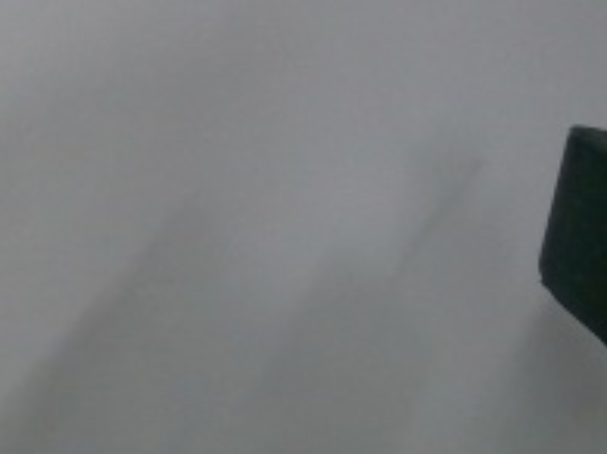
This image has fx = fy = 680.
measured depth of the point at 592,349 (meters): 0.125
greater camera distance (the point at 456,135, the point at 76,399): point at 456,135
distance camera to the point at 508,94 (meters): 0.145
camera range to the point at 437,110 (meters): 0.143
depth of the point at 35,231 (meters): 0.131
sensor-to-point at 334,181 distance (meters): 0.136
